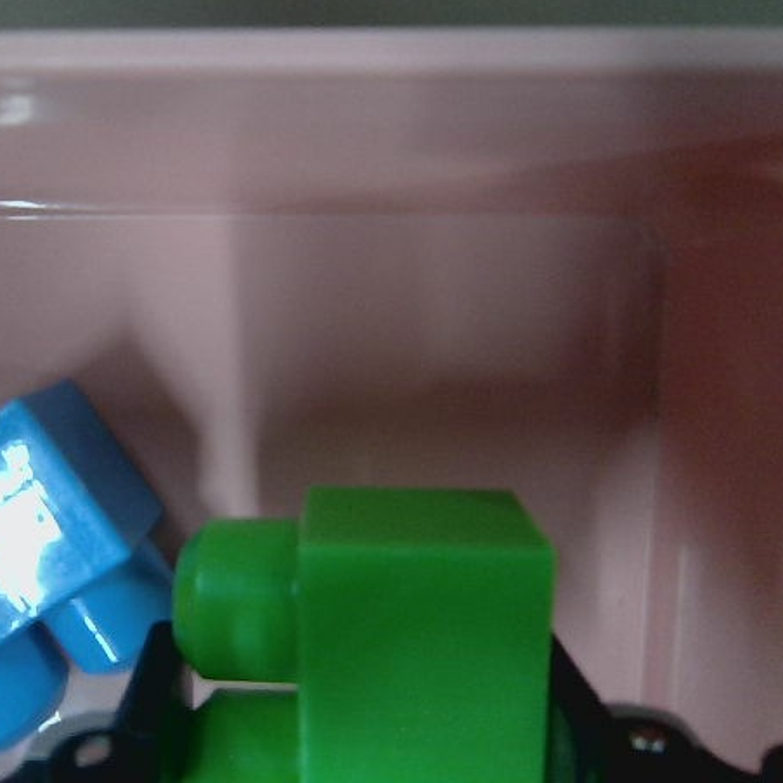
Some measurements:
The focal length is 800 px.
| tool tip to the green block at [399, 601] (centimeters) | 5 |
